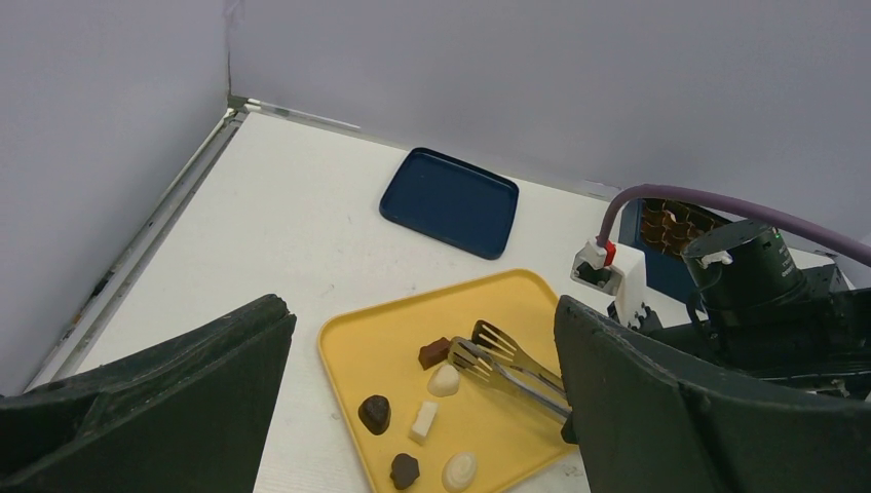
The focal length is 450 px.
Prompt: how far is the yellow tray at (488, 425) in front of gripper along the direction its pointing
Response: 0.066 m

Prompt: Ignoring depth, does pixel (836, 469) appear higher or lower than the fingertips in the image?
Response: lower

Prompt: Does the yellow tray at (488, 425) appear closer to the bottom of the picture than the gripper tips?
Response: yes

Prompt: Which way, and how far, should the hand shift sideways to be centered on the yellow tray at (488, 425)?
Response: 0.060 m right

